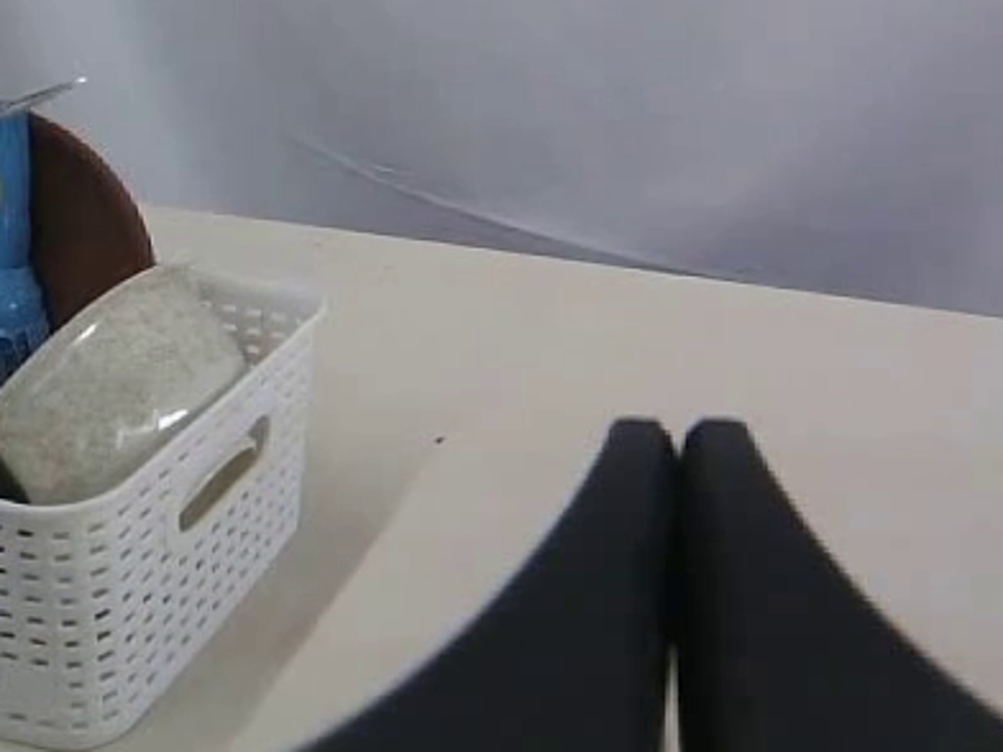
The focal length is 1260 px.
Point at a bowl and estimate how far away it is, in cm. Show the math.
Pixel: (129, 372)
Edge pixels: (39, 350), (138, 464)
Span in pixels = sqrt((138 - 39)^2 + (464 - 350)^2) = 151 px
True span: about 4.4 cm
Depth = focal length * true span / span in pixels = 1260 * 4.4 / 151 = 36.7 cm
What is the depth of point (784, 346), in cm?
61.1
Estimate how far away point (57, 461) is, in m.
0.360
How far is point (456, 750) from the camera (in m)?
0.063
